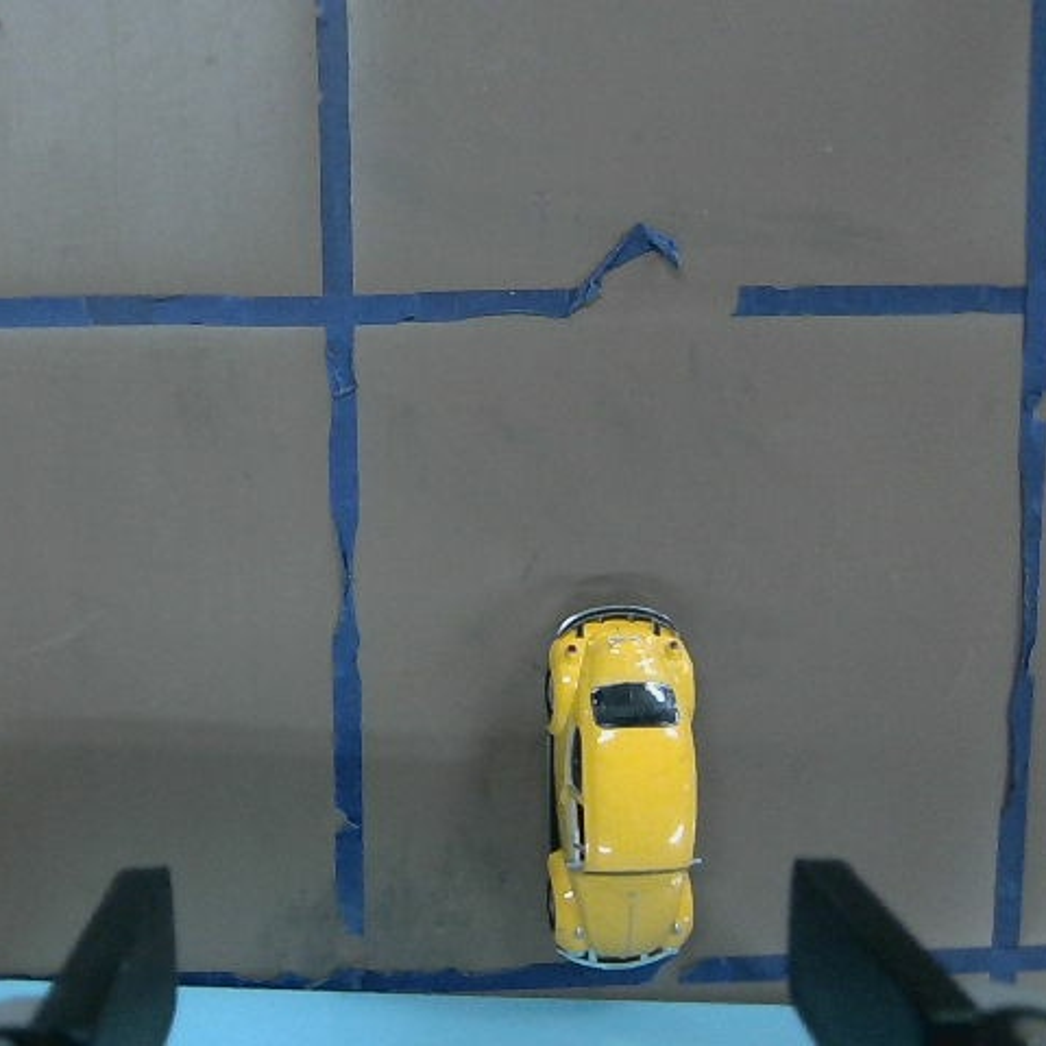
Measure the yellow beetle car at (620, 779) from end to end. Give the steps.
Actual size ≈ 12.1 cm
Edge pixels: (619, 606), (623, 966)
Size in pixels = √((623 − 619)² + (966 − 606)²) = 360 px
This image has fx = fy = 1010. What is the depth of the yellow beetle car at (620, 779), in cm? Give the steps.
Depth = focal length × actual size / size in pixels = 1010 × 12.1 / 360 = 33.9 cm
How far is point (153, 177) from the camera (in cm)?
33.6
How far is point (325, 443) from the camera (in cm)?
34.5
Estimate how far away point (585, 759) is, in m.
0.32
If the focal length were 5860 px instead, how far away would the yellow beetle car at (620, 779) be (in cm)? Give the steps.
Depth = focal length × actual size / size in pixels = 5860 × 12.1 / 360 = 197.0 cm
